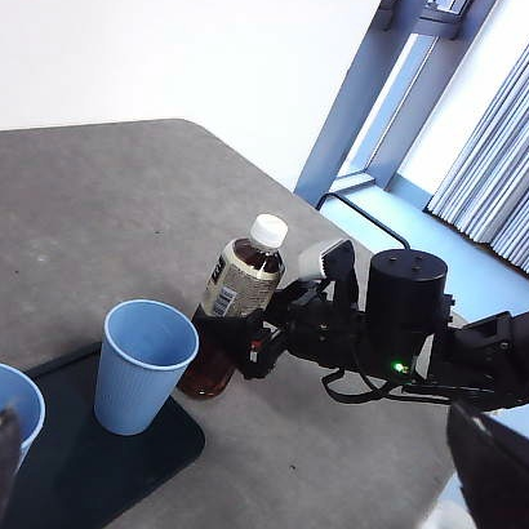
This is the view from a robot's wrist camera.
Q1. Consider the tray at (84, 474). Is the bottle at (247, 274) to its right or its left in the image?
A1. Right

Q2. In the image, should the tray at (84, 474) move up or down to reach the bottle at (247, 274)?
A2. Up

